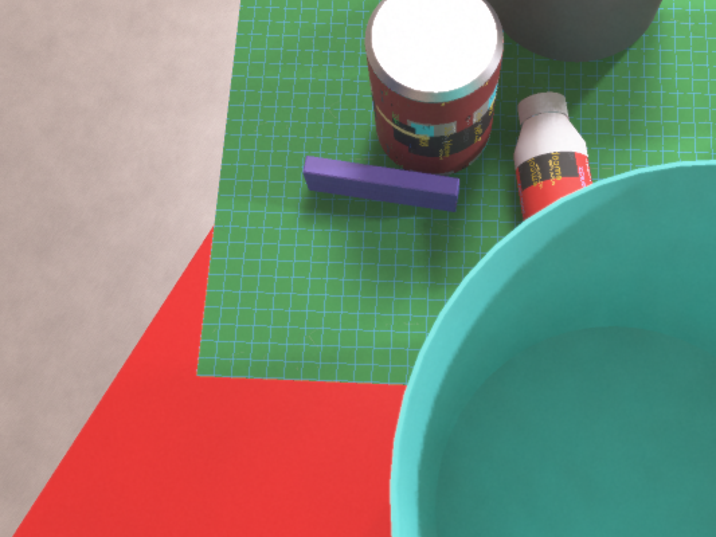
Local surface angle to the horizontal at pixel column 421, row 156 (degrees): 90°
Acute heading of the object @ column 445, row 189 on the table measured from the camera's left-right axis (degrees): 10°
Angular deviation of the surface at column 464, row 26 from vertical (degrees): 90°
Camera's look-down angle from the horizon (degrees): 73°
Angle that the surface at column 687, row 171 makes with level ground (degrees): 87°
